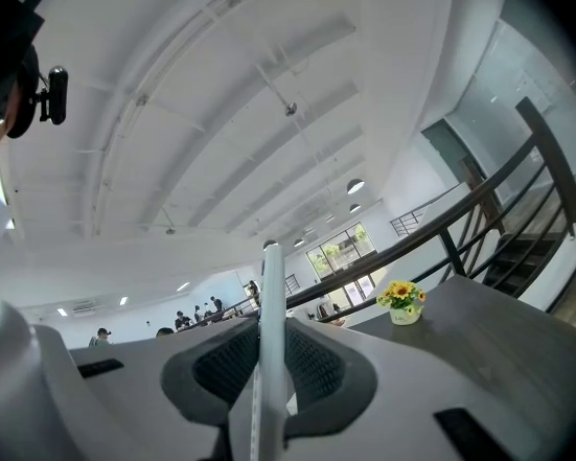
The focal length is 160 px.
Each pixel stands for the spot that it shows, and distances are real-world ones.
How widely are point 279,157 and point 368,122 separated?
2730mm

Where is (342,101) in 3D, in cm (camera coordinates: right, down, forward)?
(127.9, -294.3, 308.3)

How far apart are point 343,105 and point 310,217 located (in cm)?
521.9

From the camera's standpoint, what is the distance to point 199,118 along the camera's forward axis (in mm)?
2106

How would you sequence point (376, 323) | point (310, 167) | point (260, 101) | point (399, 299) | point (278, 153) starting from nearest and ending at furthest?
1. point (399, 299)
2. point (376, 323)
3. point (260, 101)
4. point (278, 153)
5. point (310, 167)

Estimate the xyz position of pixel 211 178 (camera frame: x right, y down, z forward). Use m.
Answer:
(-1.842, -1.312, 3.570)

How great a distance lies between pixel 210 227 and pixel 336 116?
5128 mm

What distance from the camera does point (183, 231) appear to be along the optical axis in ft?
14.641

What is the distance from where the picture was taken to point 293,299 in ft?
3.525

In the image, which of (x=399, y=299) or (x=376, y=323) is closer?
(x=399, y=299)

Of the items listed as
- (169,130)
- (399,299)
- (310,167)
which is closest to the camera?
(399,299)

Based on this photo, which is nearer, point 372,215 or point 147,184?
point 147,184

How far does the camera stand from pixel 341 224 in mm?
7600

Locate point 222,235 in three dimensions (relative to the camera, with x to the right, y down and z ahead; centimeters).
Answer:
(-259.2, 18.4, 594.2)

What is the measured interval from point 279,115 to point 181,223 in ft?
13.379

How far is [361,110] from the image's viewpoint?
3596 millimetres

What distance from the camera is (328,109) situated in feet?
10.374

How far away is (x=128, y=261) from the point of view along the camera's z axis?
3107 mm

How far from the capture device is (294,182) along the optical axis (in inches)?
201.29

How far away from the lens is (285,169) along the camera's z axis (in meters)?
4.770

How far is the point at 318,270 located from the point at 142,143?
26.718 feet

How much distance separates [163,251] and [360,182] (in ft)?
20.127

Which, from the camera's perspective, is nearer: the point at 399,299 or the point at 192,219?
the point at 399,299
